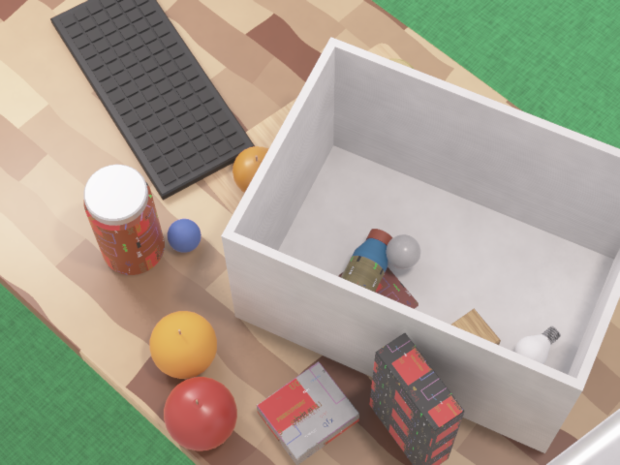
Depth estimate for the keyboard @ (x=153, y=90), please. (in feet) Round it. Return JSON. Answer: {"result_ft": 5}
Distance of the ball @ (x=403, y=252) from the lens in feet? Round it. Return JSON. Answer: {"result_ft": 5}
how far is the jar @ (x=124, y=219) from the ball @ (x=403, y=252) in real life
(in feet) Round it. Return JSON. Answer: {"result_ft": 1}
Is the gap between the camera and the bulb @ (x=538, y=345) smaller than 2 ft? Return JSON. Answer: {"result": false}
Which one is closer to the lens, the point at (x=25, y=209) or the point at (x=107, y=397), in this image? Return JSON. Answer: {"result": "point at (x=25, y=209)"}
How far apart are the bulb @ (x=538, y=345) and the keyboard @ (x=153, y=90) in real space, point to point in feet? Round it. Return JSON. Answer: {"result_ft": 2}
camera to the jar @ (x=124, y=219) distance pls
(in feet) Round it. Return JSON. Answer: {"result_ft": 4}
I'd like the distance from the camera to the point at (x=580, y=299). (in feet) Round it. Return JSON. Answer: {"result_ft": 5}
